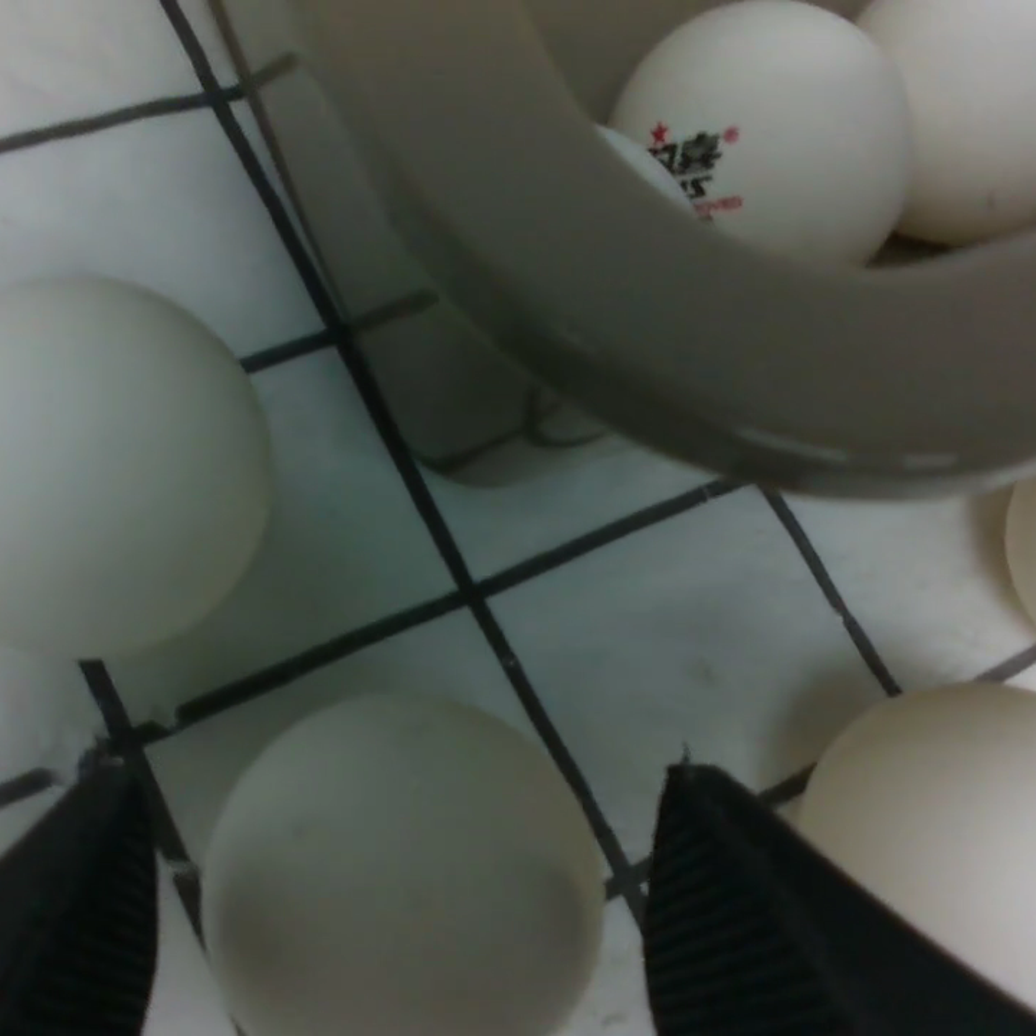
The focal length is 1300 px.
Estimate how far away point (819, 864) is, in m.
0.096
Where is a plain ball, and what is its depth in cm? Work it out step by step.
Position in the image: (78, 455)
Endpoints: (55, 283), (97, 655)
Size in the image = √((97 - 55)² + (655 - 283)²) = 374 px
Real size ≈ 3.9 cm
Distance = focal length × real size / size in the image = 1300 × 3.9 / 374 = 13.6 cm
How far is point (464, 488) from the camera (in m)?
0.174
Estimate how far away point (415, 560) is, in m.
0.168
